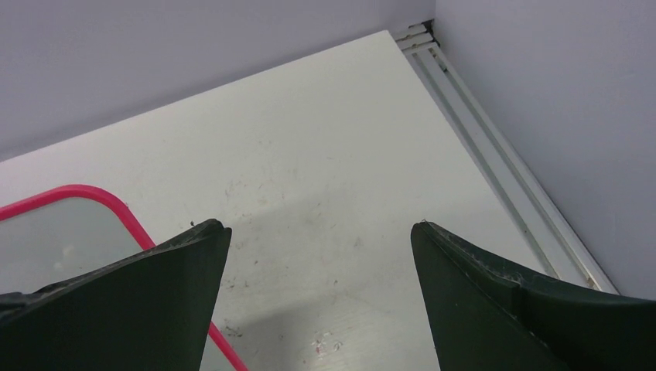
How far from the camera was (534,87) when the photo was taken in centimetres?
40.2

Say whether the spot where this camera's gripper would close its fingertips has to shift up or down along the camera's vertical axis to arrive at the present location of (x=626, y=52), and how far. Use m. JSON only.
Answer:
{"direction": "up", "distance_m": 0.129}

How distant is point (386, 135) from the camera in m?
0.49

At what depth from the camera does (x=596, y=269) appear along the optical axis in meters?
0.37

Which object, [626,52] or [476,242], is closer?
[626,52]

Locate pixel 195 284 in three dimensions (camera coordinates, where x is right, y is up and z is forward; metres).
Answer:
(-0.043, -0.033, 0.111)

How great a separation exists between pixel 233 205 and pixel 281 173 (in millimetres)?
83

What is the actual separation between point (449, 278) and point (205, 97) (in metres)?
0.61

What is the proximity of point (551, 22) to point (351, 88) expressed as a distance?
288 mm

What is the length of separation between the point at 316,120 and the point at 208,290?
1.435ft

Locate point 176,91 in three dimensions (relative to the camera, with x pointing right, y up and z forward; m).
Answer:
(-0.281, 0.177, 0.631)

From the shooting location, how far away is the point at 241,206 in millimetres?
476

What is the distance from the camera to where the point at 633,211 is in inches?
12.58

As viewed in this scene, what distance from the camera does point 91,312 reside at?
0.201 ft

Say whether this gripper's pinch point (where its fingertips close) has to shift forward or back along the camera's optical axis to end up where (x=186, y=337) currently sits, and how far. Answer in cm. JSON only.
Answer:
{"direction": "back", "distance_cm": 4.6}

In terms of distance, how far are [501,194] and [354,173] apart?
0.19 metres

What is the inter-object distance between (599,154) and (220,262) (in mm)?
383

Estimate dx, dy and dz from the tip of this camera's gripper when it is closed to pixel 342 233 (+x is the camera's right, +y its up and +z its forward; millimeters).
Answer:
(24, -43, 276)

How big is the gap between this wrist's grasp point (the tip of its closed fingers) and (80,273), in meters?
0.17

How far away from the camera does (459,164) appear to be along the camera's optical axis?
44.6 cm

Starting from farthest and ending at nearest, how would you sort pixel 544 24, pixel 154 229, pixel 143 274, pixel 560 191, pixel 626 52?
pixel 154 229, pixel 560 191, pixel 544 24, pixel 626 52, pixel 143 274

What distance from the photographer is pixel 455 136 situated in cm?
47.1

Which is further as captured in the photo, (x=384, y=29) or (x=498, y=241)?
(x=384, y=29)

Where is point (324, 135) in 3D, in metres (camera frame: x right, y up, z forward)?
(-0.002, 0.076, 0.517)

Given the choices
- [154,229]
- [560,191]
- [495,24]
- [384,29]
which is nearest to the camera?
[560,191]

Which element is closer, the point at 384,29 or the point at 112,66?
the point at 112,66

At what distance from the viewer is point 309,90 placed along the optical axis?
1.896ft
